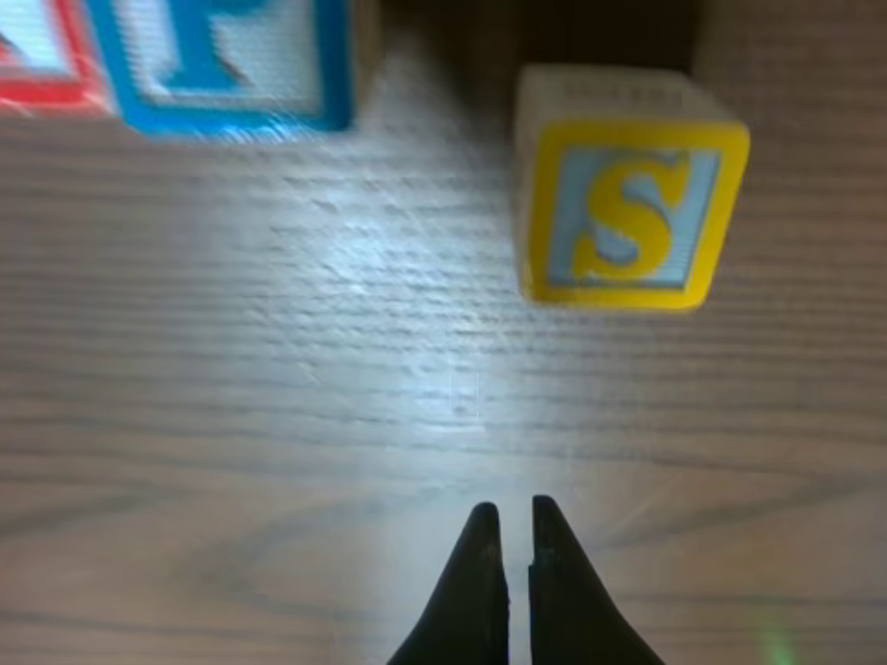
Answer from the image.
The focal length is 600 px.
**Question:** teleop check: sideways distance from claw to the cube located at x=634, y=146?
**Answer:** right 18 mm

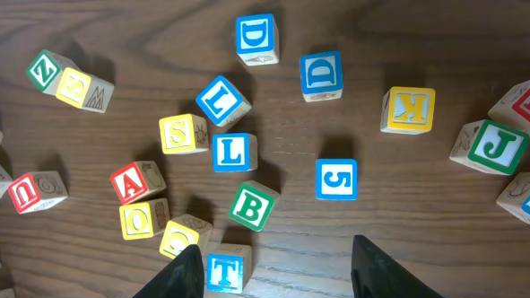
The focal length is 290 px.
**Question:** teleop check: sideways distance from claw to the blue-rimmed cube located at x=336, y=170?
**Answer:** right 49 mm

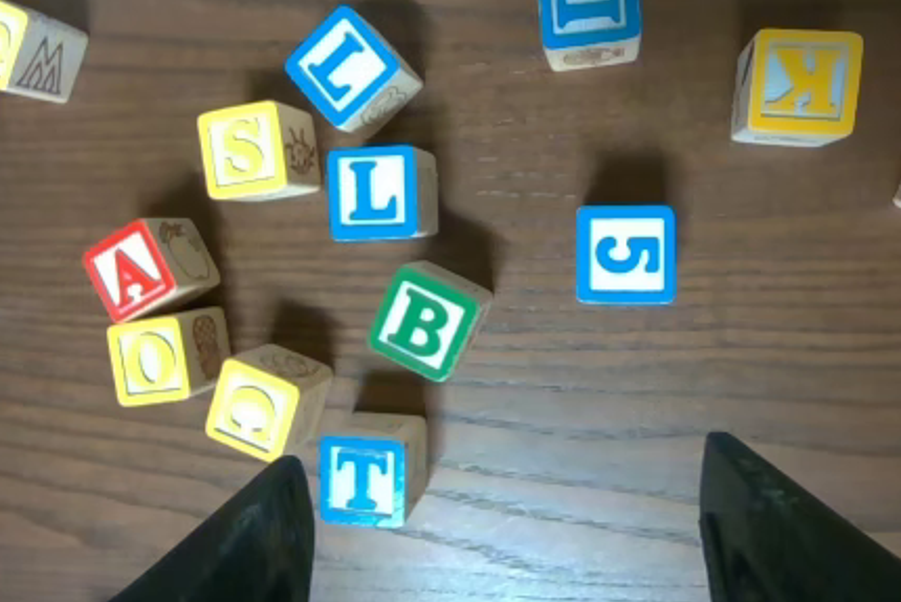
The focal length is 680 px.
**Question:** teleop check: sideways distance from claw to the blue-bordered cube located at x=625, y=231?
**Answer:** right 42 mm

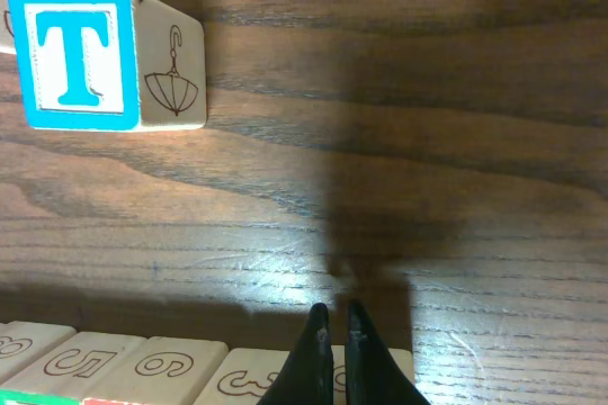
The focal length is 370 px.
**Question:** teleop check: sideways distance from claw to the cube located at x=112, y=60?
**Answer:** left 46 mm

